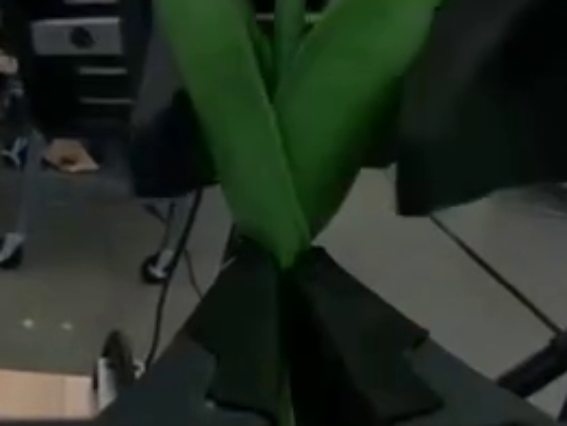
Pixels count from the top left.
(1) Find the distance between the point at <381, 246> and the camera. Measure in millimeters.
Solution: 3881
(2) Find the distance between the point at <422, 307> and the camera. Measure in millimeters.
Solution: 3297
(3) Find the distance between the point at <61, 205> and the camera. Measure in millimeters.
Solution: 3298
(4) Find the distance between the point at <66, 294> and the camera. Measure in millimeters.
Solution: 2612
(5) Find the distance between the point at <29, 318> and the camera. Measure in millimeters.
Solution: 2398
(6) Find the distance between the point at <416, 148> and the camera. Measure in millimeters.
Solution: 88
